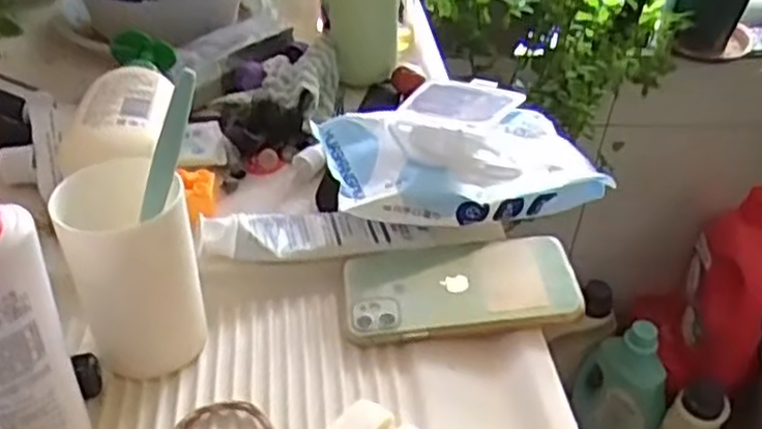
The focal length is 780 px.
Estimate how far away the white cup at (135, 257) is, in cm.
44.9
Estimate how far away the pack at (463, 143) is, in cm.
57.6
